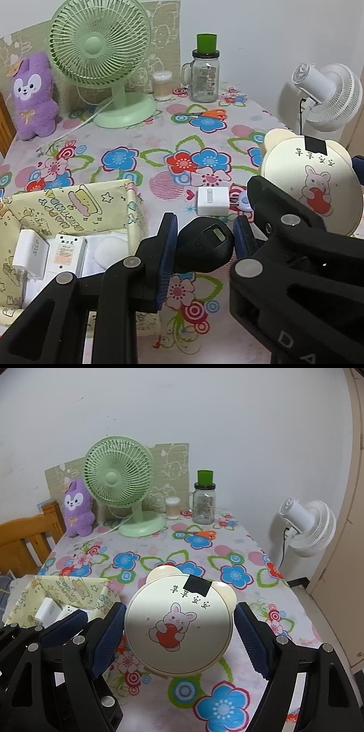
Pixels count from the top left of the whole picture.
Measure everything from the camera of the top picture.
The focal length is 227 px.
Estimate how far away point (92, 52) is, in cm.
34.4
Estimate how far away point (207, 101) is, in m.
0.604
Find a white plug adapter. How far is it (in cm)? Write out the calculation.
Position in the image: (212, 201)
Edges: (196, 202), (230, 202)
Span in pixels = 230 − 196 = 34 px
True span ≈ 4.7 cm
Distance from the camera = focal length × true span ÷ span in pixels = 227 × 4.7 ÷ 34 = 31.4 cm
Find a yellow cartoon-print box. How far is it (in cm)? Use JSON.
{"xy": [111, 198], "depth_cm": 24.3}
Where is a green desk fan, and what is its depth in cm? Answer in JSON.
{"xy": [101, 51], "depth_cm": 35.2}
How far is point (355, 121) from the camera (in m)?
1.124
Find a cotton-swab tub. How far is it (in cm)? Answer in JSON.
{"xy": [163, 86], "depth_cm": 59.5}
